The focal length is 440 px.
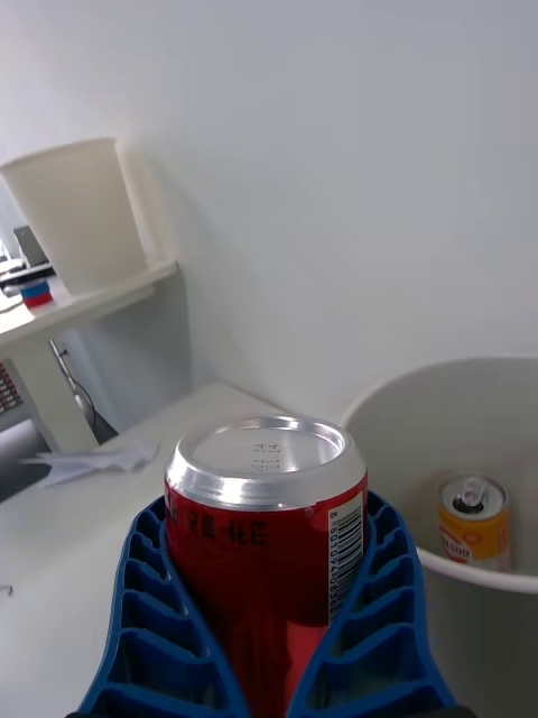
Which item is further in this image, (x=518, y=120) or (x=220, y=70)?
(x=220, y=70)

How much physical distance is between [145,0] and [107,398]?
1.229 metres

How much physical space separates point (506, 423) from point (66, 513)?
63.8cm

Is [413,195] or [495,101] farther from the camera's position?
[413,195]

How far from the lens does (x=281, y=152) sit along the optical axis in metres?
0.495

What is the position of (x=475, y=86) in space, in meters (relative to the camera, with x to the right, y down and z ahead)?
(0.151, -0.198, 0.316)

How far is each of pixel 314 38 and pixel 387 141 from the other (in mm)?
122

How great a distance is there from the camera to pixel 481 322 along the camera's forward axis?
39.4cm

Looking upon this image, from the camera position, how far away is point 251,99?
49.8cm

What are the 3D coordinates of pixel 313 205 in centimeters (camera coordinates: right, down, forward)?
(5.2, -17.3, 49.4)

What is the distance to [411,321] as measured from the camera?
0.456 m

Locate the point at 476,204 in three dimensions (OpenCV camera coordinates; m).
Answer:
(0.169, -0.125, 0.352)

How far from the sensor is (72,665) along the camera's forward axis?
18.04 inches

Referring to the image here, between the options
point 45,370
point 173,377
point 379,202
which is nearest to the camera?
point 379,202

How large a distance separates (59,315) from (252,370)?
36.0cm

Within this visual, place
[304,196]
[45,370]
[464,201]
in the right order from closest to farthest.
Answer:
[464,201] → [304,196] → [45,370]

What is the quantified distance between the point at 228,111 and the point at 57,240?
40.7 cm

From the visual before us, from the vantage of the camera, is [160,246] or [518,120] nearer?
[518,120]

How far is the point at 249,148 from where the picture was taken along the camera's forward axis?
537 millimetres

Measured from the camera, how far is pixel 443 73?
0.329 m

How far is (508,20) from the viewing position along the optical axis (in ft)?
0.939

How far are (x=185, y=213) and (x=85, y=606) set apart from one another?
576 millimetres

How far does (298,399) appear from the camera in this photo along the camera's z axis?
0.708 meters
